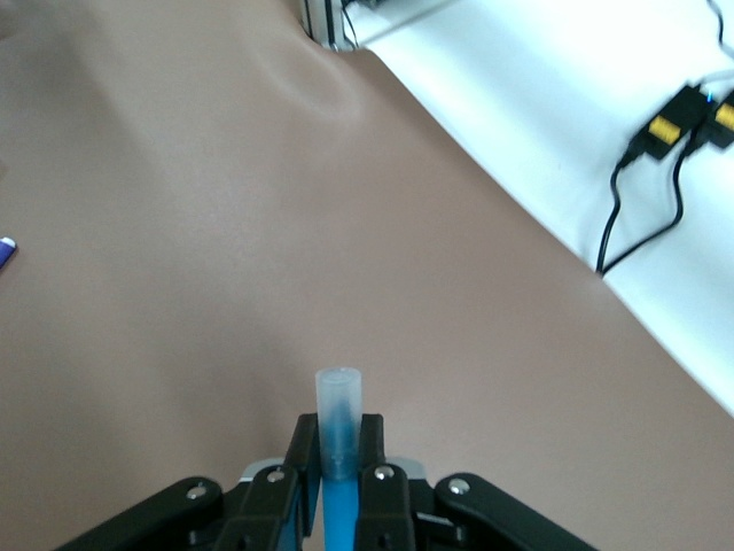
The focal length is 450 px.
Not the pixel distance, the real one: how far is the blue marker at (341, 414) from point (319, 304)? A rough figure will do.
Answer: 31 cm
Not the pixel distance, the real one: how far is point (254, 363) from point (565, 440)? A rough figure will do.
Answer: 30 cm
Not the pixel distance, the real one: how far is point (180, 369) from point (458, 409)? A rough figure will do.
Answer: 27 cm
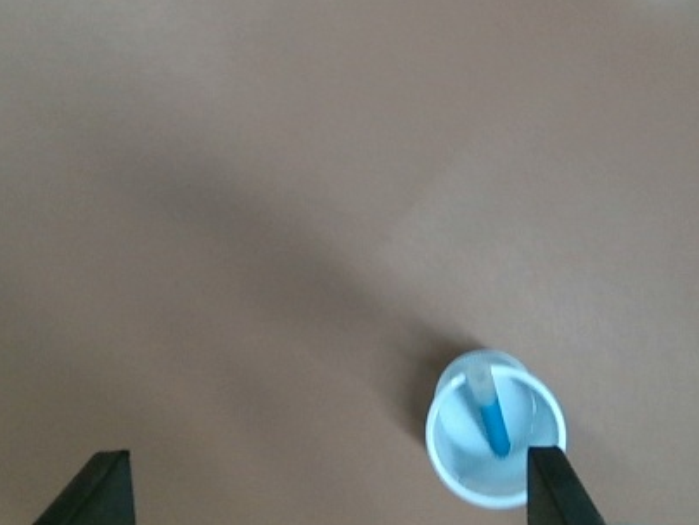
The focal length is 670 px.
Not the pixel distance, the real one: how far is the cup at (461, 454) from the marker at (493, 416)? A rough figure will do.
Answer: 4 cm
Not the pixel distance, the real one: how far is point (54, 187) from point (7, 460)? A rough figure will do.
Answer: 23 cm
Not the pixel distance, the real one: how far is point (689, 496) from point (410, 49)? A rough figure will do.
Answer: 41 cm
